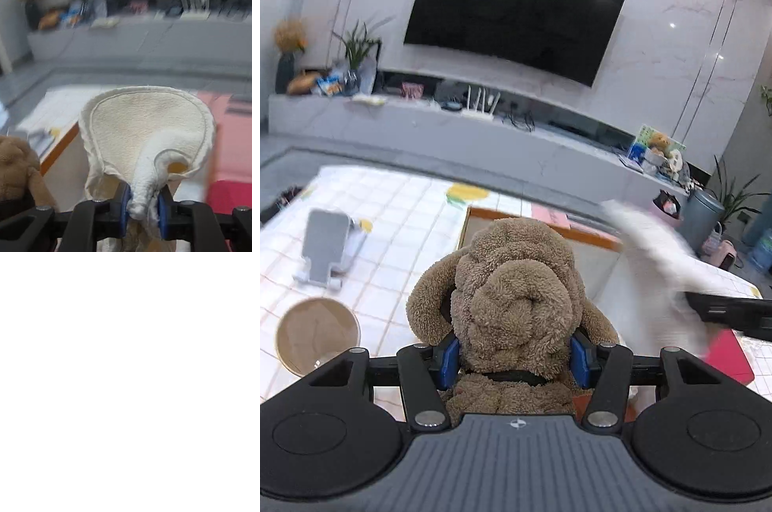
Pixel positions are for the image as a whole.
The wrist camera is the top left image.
- Is the spot at pixel (220, 55) or the white round-edged cloth seen at (148, 128) the nearer one?
a: the white round-edged cloth seen at (148, 128)
b: the spot at pixel (220, 55)
- a
- Is the spot at pixel (119, 64) located more distant from the camera compared to the plush dog seen at (1, 169)?
a: Yes
b: No
- a
- Which is closer to where the photo was taken from, the spot at pixel (26, 8) or the spot at pixel (227, 135)?
a: the spot at pixel (26, 8)
b: the spot at pixel (227, 135)
- b
- The white round-edged cloth seen at (148, 128) is how far from the spot at pixel (115, 10)?
a: 3.52 m
b: 5.76 m
c: 2.15 m
- c
- what's the real distance the plush dog seen at (1, 169) to the spot at pixel (220, 55)
a: 2.64 m
b: 1.05 m
c: 4.19 m
d: 1.67 m
- d
- More than 0.5 m between the camera and the spot at pixel (60, 164)?
a: Yes
b: No
- b
